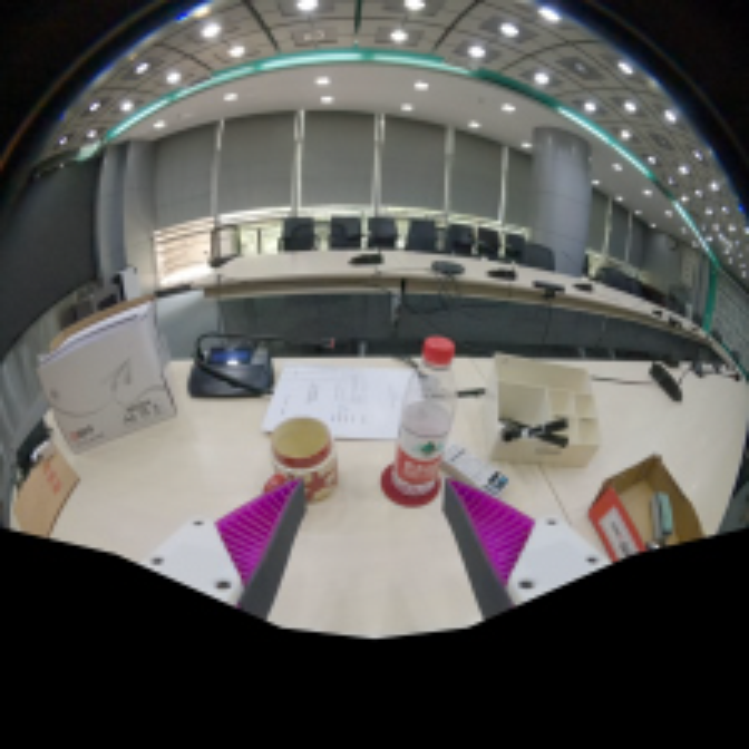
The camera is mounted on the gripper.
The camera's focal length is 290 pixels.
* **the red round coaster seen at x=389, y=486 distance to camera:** 0.404 m
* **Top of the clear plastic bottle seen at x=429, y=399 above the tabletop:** 0.232 m
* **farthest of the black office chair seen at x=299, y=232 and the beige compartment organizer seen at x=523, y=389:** the black office chair
